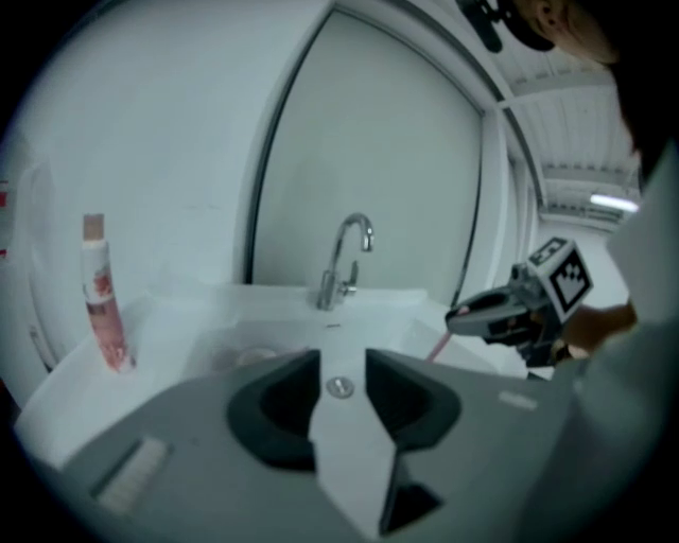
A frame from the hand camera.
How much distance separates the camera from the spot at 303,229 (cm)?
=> Around 52 cm.
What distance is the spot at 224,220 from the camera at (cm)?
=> Around 33 cm.
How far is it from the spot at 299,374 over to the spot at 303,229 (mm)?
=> Around 497 mm.
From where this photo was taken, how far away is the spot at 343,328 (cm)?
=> Around 41 cm.
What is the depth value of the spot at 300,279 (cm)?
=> Around 55 cm.
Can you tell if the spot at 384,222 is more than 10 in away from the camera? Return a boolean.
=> True
